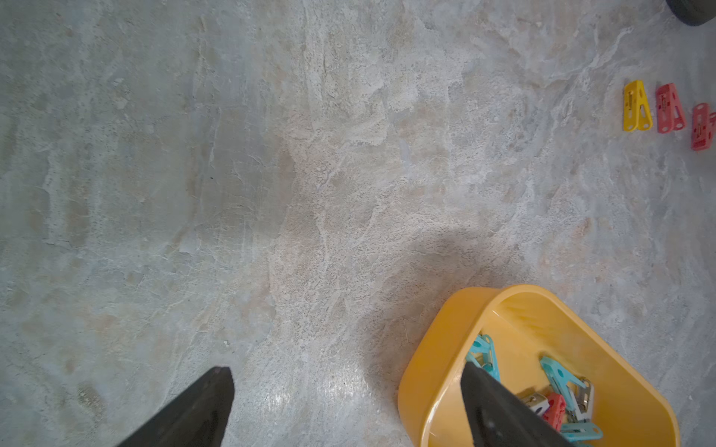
- gripper-frame offset to the yellow clothespin: 345 millimetres to the right, then 69 millimetres up, then 264 millimetres forward.
